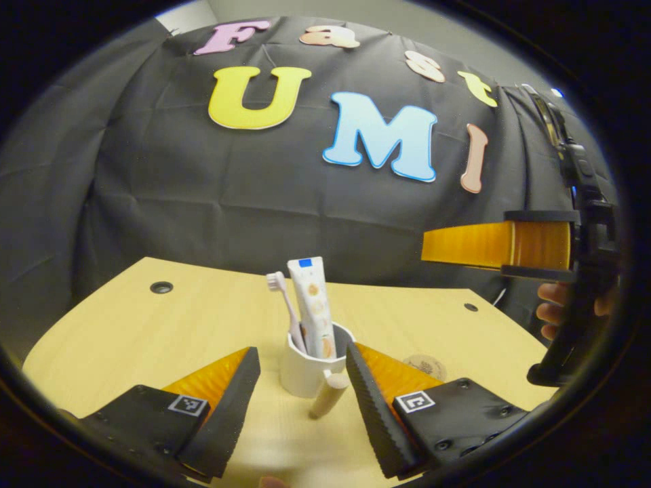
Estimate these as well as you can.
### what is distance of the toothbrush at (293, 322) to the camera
It's 0.238 m away.

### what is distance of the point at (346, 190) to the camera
It's 0.662 m away.

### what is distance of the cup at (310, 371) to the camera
It's 0.213 m away.

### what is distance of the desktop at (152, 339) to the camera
It's 0.237 m away.

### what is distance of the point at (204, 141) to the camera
It's 0.547 m away.

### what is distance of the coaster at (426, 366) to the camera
It's 0.311 m away.

